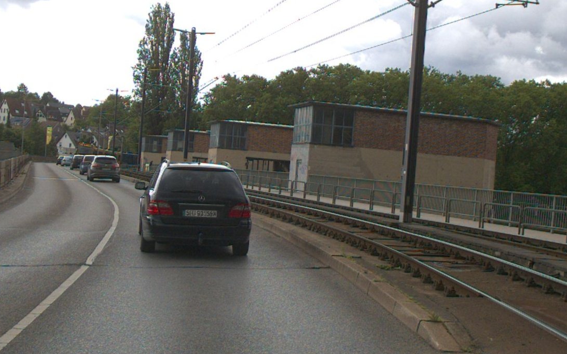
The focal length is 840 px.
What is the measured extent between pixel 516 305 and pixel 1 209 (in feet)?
48.2

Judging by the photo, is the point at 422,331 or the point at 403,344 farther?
the point at 422,331

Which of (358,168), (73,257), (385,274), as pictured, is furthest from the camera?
(358,168)

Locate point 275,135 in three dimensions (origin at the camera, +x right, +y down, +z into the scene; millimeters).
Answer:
(-800, -3768, 80016)

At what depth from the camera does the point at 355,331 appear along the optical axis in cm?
796

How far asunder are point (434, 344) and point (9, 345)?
11.9ft

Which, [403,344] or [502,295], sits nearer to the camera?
[403,344]

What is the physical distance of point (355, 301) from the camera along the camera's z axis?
375 inches

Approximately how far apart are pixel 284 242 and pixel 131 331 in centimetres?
835

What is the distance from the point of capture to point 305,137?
5353 cm

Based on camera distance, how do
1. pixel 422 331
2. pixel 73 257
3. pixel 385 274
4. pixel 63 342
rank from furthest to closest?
1. pixel 73 257
2. pixel 385 274
3. pixel 422 331
4. pixel 63 342

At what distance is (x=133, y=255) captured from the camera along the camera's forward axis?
42.4 ft

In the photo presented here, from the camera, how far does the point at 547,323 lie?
26.5ft

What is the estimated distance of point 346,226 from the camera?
19.9 meters

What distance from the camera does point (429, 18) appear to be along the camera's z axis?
21512 mm

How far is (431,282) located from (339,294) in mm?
2114

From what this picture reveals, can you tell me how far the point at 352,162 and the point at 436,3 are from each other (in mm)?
31842

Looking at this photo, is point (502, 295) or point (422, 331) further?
point (502, 295)

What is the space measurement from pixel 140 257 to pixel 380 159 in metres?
42.0

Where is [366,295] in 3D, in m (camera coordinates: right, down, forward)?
(0.97, 1.33, 9.96)

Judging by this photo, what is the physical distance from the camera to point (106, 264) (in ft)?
38.2

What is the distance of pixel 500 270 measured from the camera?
43.0 ft

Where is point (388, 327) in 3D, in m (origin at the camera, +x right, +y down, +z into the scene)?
(1.01, 1.38, 8.14)
